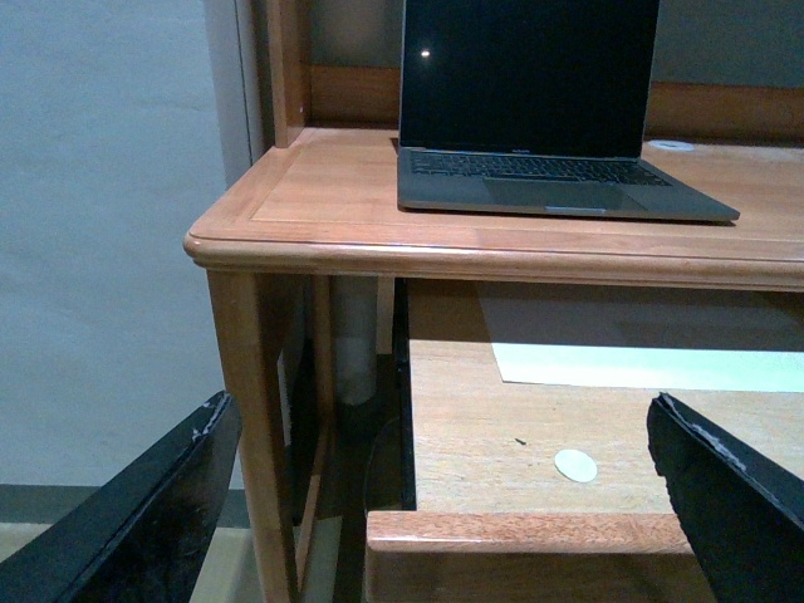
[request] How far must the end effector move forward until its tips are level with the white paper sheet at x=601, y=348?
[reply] Around 25.1 cm.
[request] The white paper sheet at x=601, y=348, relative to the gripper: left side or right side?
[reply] Right.
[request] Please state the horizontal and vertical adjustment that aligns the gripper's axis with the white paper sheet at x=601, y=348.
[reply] Right by 15.1 cm; down by 15.7 cm.
